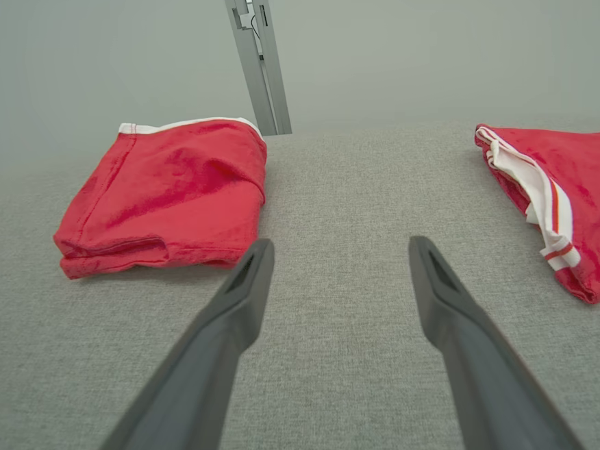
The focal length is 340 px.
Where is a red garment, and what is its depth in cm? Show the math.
Location: (162, 212)
Endpoints: (71, 203), (263, 188)
Span in pixels = sqrt((263 - 71)^2 + (203 - 188)^2) = 193 px
Real span: about 15.0 cm
Depth = focal length * real span / span in pixels = 340 * 15.0 / 193 = 26.4 cm
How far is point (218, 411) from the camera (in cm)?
6.8
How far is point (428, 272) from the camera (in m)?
0.09
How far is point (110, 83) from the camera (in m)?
0.73
